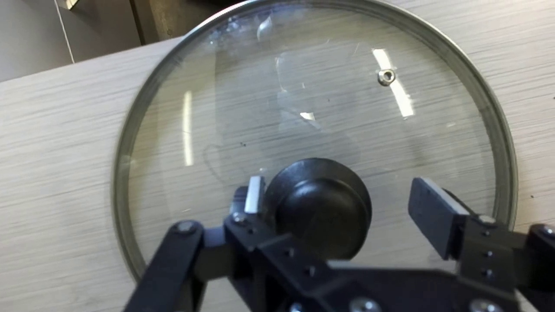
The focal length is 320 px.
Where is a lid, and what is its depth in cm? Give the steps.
Position in the image: (326, 79)
Endpoints: (120, 140), (507, 130)
Span in pixels = √((507 - 120)² + (140 - 130)²) = 387 px
True span ≈ 24.6 cm
Distance from the camera = focal length · true span / span in pixels = 320 · 24.6 / 387 = 20.3 cm
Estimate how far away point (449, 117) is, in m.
0.208
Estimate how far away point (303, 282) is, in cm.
8.2
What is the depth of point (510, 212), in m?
0.203
